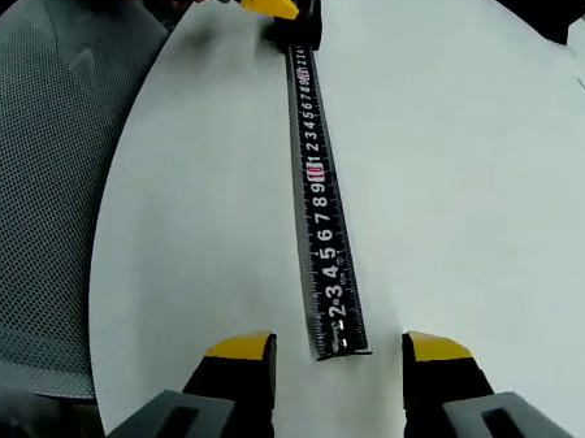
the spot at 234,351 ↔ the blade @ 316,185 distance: 102 mm
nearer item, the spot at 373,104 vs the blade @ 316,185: the blade @ 316,185
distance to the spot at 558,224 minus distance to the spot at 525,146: -29 mm
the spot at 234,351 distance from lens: 92 mm
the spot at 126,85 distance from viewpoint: 255 mm
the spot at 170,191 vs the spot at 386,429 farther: the spot at 170,191
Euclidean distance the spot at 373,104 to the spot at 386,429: 218 mm
